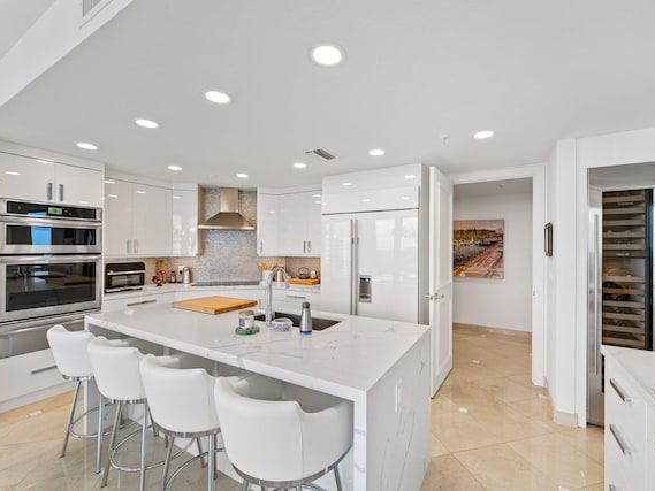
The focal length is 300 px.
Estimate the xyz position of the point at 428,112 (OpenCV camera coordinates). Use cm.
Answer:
(65, -85, 190)

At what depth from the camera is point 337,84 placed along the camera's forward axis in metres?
1.59

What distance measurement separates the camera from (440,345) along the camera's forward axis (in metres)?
3.08

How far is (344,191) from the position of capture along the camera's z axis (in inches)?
137

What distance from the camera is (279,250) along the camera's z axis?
4.61 meters

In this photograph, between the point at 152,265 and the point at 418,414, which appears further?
the point at 152,265

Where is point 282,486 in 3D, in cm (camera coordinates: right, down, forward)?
(-16, 89, 112)

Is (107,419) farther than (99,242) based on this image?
No

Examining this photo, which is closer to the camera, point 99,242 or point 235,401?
point 235,401

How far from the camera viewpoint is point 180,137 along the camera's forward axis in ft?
8.14

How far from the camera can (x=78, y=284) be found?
3.15 m

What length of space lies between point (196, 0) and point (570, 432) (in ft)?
11.5

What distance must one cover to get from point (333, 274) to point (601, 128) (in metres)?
2.64

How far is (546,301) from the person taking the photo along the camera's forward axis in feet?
9.74

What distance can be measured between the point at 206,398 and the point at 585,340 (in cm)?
274

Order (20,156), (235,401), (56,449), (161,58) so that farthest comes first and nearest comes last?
1. (20,156)
2. (56,449)
3. (161,58)
4. (235,401)

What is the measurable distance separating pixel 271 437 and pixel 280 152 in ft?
7.72

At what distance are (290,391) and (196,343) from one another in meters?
0.60

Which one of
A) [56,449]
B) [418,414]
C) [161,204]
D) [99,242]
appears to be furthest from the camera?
[161,204]

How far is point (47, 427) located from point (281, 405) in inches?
104

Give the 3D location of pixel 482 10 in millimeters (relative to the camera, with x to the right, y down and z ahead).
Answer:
(558, -839, 1059)

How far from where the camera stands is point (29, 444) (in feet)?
7.46

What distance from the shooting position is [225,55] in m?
1.36
